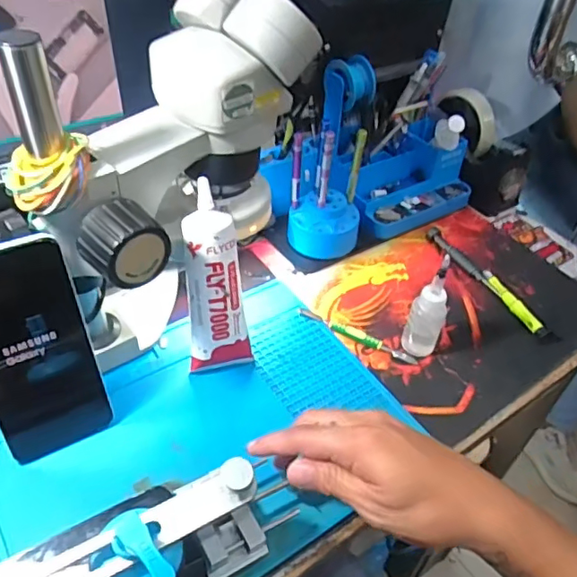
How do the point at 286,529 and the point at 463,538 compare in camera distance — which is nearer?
the point at 463,538

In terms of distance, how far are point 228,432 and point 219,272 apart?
132 mm

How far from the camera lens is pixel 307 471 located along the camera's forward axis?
36.0cm

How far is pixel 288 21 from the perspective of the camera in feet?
1.243

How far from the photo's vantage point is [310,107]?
2.055 feet

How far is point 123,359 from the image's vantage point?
1.584 ft

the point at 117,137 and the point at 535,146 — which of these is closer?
the point at 117,137

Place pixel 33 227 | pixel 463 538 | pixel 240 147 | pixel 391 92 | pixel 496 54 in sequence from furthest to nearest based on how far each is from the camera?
pixel 496 54, pixel 391 92, pixel 240 147, pixel 33 227, pixel 463 538

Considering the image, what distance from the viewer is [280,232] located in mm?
618

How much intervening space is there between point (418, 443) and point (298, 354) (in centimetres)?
18.3

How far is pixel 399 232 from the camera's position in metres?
0.629

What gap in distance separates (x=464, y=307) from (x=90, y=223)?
1.226 ft

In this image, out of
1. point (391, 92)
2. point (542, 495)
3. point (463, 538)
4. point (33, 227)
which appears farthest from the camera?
point (542, 495)

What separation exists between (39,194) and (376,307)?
12.95 inches

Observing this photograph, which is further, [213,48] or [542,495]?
[542,495]

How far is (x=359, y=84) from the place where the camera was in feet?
1.924

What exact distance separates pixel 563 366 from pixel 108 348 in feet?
1.363

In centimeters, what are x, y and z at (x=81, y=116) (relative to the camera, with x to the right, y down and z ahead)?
(-17.9, -14.9, 48.5)

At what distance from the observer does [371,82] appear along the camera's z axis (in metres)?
0.592

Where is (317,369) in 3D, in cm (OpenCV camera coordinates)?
(2.6, 7.2, 50.1)

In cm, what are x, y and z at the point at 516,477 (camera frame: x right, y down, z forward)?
(50.9, 42.1, 125.2)

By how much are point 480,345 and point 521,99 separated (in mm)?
356

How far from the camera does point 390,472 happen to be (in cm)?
33.0
